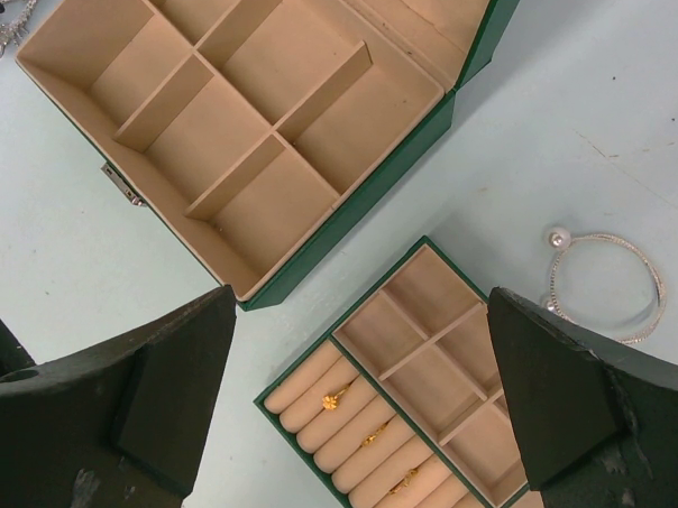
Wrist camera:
Prompt: What is the lateral distance, with direction, from the gripper tips to the tray near 294,377? Reply in plain English. (Use 'can't see it' if it's out of view.)
Response: Maybe 4.4 centimetres left.

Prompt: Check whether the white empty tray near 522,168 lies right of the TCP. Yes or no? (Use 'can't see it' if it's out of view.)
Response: can't see it

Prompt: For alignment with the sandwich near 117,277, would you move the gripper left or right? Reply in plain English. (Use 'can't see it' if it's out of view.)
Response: can't see it

